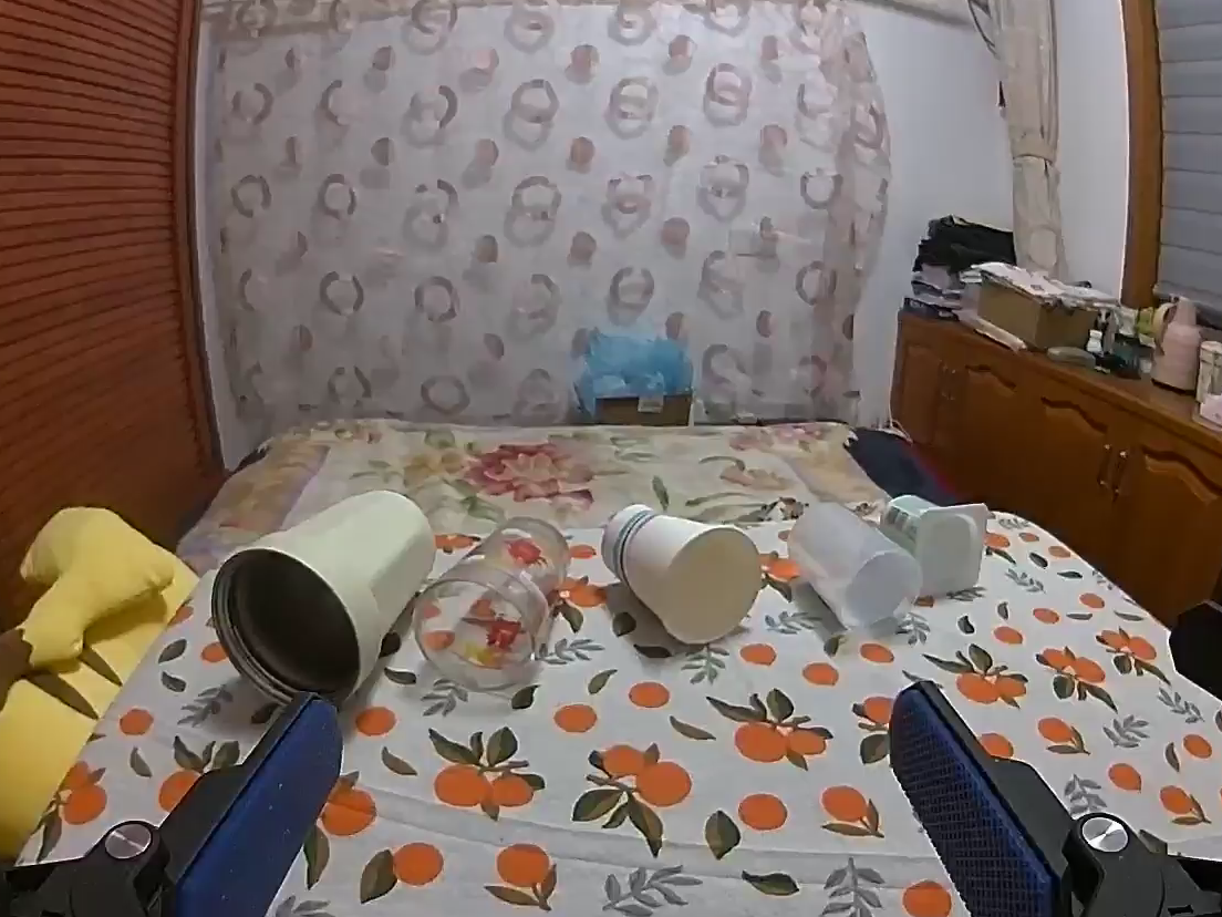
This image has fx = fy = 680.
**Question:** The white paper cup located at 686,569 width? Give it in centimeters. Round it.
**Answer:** 6 cm

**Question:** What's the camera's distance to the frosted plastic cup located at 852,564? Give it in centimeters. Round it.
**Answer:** 38 cm

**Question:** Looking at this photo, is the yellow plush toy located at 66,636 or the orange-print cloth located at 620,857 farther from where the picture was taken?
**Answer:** the yellow plush toy

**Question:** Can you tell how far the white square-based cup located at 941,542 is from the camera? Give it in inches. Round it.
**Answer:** 17 in

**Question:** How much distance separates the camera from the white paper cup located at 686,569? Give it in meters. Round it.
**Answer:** 0.37 m

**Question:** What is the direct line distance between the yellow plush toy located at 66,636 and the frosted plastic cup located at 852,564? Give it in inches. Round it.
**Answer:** 24 in

